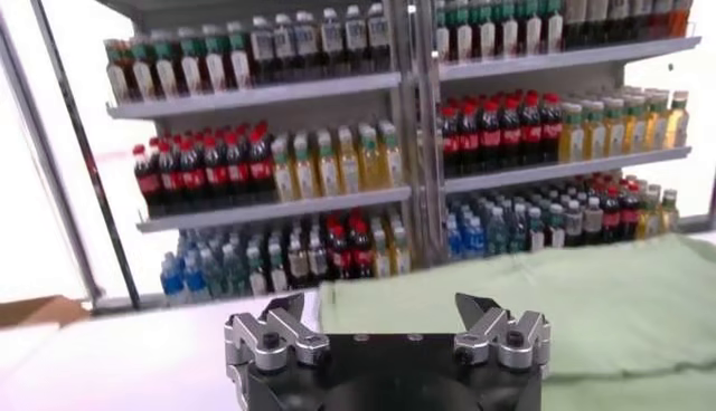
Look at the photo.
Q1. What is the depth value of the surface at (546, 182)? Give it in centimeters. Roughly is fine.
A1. Roughly 150 centimeters from the viewpoint.

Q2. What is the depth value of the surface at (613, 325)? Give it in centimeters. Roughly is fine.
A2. Roughly 38 centimeters from the viewpoint.

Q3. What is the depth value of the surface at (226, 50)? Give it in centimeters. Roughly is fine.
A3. Roughly 109 centimeters from the viewpoint.

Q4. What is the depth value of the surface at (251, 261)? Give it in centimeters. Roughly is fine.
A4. Roughly 124 centimeters from the viewpoint.

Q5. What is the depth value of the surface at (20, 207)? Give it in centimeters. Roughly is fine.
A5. Roughly 174 centimeters from the viewpoint.

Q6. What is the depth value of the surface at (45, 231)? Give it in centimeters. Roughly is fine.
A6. Roughly 178 centimeters from the viewpoint.

